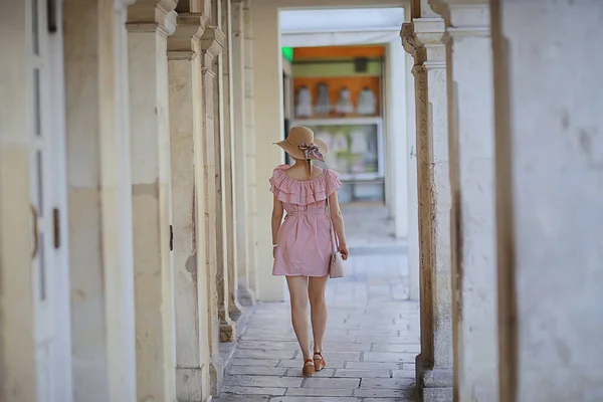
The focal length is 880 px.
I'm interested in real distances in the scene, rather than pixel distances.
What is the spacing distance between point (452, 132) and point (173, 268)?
71.6 inches

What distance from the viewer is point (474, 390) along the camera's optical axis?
128 inches

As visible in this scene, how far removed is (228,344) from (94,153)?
327 centimetres

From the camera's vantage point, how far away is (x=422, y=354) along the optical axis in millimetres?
4953

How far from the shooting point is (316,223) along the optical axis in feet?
17.7

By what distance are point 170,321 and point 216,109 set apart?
2704 millimetres

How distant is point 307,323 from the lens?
547 cm

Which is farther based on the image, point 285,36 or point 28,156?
point 285,36

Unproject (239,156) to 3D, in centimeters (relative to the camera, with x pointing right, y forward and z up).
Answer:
(-56, 791, 40)

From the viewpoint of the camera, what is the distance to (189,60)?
439 cm

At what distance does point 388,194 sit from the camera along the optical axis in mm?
16125

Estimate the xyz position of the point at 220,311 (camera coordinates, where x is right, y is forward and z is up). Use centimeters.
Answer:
(-59, 640, -80)

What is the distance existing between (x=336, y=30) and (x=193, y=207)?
219 inches

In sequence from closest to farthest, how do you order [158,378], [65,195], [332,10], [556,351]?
[556,351], [65,195], [158,378], [332,10]

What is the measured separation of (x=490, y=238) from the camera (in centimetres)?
323

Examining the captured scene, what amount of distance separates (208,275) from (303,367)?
42.0 inches

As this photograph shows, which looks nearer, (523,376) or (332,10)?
(523,376)

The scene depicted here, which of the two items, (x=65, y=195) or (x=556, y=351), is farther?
(x=65, y=195)

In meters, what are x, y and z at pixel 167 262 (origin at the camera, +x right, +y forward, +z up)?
(-0.59, 3.86, -0.27)

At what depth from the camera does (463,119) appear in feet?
10.5

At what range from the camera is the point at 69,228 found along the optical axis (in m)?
3.18

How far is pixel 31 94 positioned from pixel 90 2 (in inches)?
16.5

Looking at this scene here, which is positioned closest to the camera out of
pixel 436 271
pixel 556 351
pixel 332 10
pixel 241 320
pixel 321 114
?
pixel 556 351
